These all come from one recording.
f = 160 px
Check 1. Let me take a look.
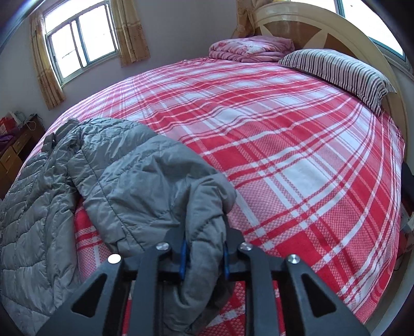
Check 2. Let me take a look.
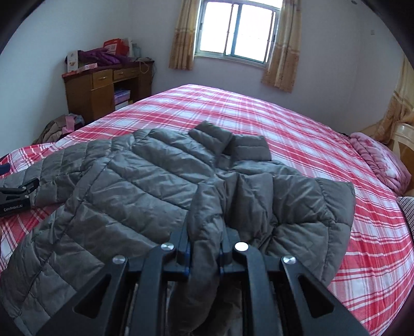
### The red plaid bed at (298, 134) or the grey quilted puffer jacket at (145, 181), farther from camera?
red plaid bed

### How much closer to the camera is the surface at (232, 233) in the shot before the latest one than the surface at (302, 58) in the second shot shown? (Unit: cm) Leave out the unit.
114.0

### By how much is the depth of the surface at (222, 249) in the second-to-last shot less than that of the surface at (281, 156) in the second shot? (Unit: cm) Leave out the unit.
33.3

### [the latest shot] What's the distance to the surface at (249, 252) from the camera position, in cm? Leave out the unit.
7.1

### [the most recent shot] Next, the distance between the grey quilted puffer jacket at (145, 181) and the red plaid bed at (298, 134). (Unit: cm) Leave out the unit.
68.9

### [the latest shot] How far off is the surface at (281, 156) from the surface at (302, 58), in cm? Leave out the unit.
190.7

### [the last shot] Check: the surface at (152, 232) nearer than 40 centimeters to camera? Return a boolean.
true

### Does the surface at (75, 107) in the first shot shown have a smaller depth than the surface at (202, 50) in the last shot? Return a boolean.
true

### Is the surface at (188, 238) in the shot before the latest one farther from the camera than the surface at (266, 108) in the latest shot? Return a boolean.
false

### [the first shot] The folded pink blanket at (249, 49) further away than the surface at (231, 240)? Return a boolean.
true

